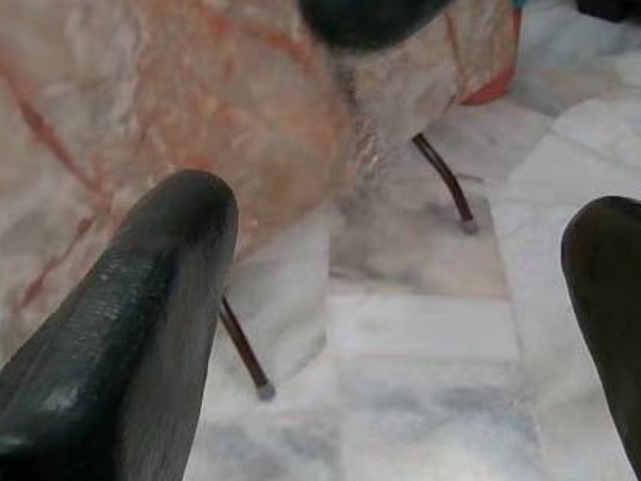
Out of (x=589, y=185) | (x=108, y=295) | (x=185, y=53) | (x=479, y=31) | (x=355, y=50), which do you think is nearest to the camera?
(x=108, y=295)

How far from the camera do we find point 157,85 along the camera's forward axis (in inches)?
27.80

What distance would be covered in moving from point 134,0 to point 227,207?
0.625m

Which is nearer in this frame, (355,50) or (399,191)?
(355,50)

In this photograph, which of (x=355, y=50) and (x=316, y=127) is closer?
(x=355, y=50)

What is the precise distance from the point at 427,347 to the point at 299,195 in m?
0.323

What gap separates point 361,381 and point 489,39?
589 millimetres

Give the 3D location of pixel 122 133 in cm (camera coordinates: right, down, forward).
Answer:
(-22.1, -12.0, 70.8)

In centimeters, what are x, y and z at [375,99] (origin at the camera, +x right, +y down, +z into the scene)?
(8.1, -20.6, 90.0)

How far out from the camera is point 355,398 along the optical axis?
38.22 inches

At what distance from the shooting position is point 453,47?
94.8 cm

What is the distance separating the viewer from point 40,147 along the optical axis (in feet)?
2.183

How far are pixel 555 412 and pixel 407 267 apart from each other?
1.139ft

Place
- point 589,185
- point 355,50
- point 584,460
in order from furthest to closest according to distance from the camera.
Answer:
1. point 589,185
2. point 584,460
3. point 355,50

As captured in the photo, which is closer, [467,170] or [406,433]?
[406,433]

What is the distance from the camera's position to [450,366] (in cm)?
96.3

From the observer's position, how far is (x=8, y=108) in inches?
24.79

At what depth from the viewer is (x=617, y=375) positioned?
8.5 cm

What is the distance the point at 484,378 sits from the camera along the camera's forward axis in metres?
0.937

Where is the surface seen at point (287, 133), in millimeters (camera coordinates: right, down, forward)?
(-43, -144, 838)

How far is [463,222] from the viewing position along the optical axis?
1.102 metres

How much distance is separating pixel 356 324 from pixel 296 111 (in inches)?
15.60

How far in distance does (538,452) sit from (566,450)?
0.120ft
